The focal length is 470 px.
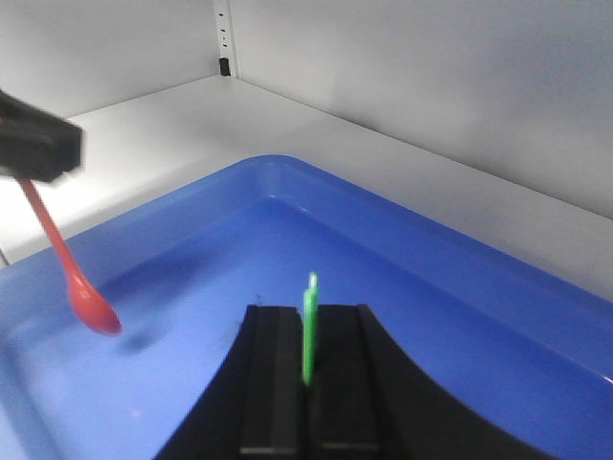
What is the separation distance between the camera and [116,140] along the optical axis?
1.642 ft

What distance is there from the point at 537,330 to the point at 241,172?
23.1 cm

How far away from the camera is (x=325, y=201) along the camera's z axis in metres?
0.358

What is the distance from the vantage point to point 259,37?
59.4cm

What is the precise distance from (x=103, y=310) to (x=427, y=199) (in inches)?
10.19

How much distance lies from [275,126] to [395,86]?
13.7cm

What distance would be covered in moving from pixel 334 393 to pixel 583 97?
347 millimetres

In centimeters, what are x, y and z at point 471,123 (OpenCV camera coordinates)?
(14.7, -8.3, 42.4)

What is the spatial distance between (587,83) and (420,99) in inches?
5.72

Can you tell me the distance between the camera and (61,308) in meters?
0.294

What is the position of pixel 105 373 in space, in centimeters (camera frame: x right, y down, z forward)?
(-10.7, 8.4, 25.4)

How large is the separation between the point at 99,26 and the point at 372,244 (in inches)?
16.56

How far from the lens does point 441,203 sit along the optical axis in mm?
387

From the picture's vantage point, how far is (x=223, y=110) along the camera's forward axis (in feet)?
1.847

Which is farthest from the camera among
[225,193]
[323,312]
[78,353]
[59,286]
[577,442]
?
[225,193]

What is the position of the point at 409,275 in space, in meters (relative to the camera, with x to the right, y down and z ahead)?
(0.067, 0.039, 0.310)

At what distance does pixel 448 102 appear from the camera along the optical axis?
0.433m

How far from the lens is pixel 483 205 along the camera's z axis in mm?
384

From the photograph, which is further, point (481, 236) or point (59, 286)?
point (481, 236)

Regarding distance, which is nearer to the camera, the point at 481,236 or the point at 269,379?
the point at 269,379

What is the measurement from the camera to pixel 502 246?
1.106 ft

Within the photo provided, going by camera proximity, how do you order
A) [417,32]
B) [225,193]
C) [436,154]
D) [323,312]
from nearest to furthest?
[323,312] → [225,193] → [417,32] → [436,154]
